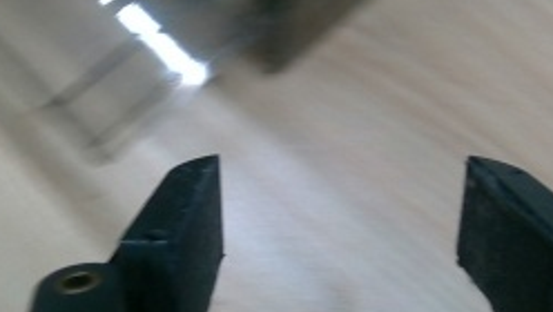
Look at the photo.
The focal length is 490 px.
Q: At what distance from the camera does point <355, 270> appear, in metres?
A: around 0.166 metres
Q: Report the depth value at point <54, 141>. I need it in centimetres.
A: around 17.8 centimetres
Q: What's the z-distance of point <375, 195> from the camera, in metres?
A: around 0.178 metres
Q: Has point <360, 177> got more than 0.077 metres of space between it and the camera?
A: yep
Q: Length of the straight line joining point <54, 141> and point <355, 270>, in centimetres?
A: around 11.6 centimetres
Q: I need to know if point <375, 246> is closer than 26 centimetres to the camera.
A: yep
